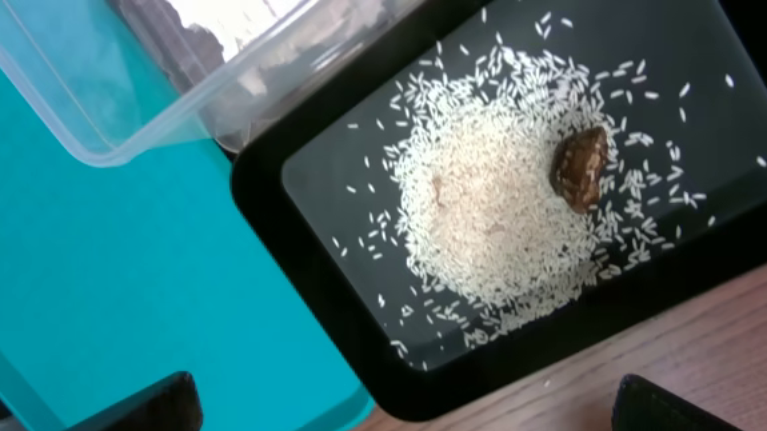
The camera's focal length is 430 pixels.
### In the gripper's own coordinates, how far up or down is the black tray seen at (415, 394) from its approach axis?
Down 13.3 cm

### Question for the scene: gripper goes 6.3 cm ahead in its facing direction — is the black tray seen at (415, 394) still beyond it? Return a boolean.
True

